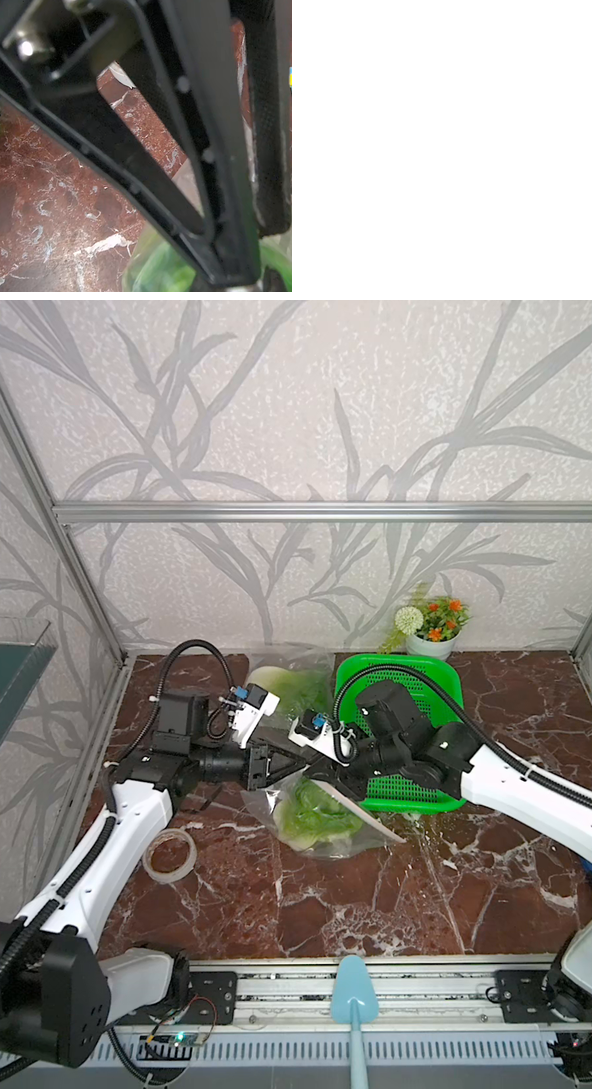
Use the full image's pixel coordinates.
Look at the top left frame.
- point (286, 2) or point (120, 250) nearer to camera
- Point (286, 2).
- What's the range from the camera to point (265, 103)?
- About 0.082 m.
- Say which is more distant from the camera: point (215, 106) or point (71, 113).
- Point (71, 113).
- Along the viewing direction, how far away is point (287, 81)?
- About 0.079 m.
